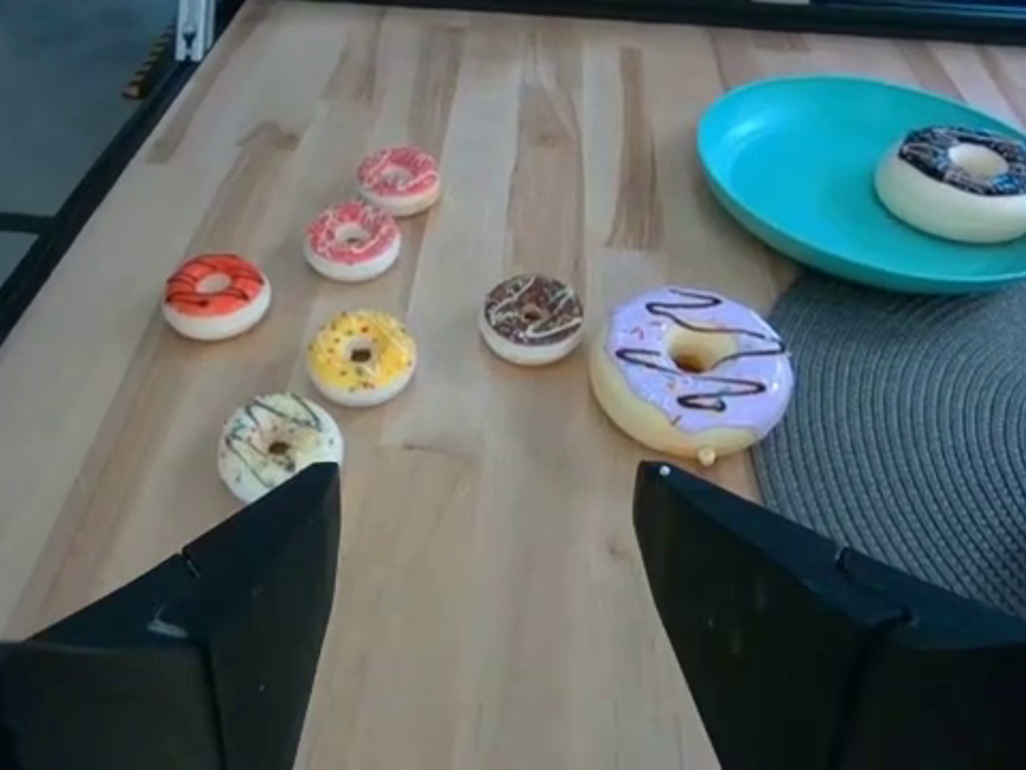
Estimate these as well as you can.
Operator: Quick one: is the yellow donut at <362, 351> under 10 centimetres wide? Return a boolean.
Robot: True
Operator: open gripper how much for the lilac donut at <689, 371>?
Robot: Edge to edge, the lilac donut at <689, 371> spans 7.6 centimetres.
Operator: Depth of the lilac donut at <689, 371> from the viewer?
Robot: The lilac donut at <689, 371> has a depth from the camera of 30.4 centimetres.
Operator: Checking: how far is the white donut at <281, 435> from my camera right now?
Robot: The white donut at <281, 435> has a depth from the camera of 27.5 centimetres.
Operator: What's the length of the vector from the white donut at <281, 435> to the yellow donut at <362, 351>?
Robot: Taking depth into account, the white donut at <281, 435> and the yellow donut at <362, 351> are 5.9 centimetres apart.
